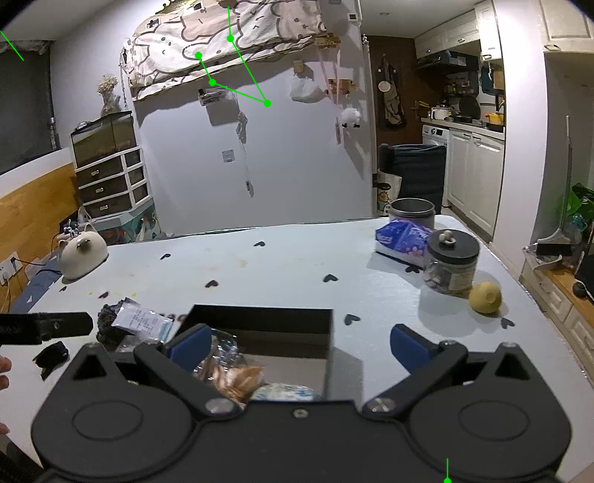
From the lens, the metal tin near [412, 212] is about fifty-nine centimetres away.
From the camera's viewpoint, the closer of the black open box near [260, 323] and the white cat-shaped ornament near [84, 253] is the black open box.
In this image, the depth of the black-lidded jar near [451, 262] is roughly thirty-nine centimetres.
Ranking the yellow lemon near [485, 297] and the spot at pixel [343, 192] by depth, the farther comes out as the spot at pixel [343, 192].
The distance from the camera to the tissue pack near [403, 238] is fifty centimetres.
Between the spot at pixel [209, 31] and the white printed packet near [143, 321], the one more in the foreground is the white printed packet near [143, 321].
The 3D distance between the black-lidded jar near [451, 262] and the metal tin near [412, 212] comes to twenty-three centimetres.
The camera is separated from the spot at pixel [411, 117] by two hundred seventy-seven centimetres.
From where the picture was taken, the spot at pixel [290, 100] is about one hundred seven centimetres away.
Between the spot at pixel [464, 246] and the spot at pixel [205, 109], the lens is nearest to the spot at pixel [464, 246].
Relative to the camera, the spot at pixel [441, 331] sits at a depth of thirty-five centimetres.
